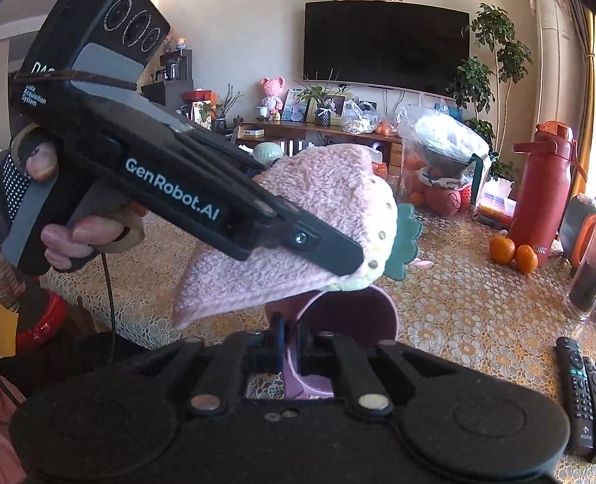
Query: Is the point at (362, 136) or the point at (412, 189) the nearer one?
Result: The point at (412, 189)
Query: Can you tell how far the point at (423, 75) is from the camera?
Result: 1.513 m
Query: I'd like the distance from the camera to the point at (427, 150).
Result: 0.507 m
